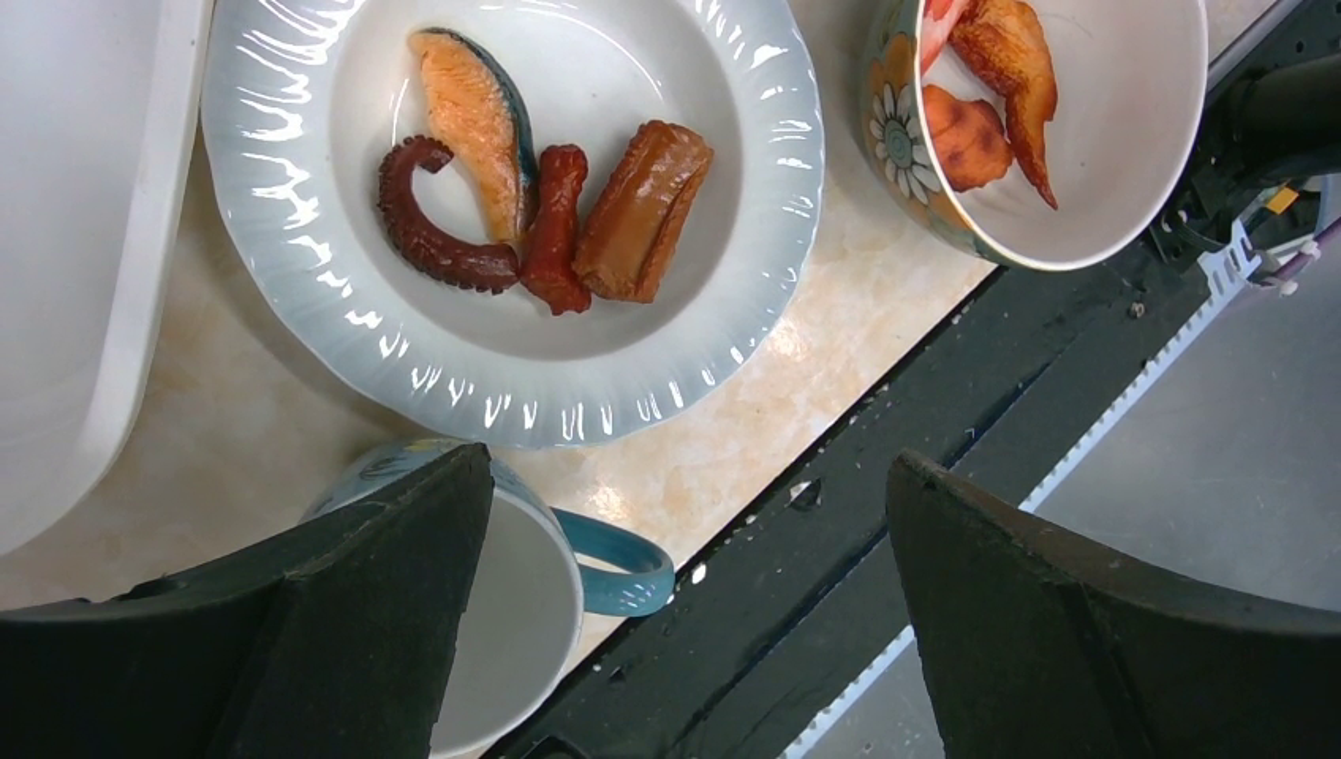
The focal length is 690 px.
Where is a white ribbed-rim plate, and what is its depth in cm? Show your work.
Position in the image: (505, 375)
Edges: (226, 223), (816, 223)
Size in the image = 816 - 226 = 590 px
Physical size ≈ 20.3 cm
Distance = focal length · physical size / size in the image = 690 · 20.3 / 590 = 23.7 cm
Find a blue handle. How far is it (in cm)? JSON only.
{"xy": [630, 593], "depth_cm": 21.6}
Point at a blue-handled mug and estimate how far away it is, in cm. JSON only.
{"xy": [533, 592], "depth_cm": 19.8}
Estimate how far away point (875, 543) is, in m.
0.355
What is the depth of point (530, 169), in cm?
25.7
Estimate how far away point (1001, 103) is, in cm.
32.2
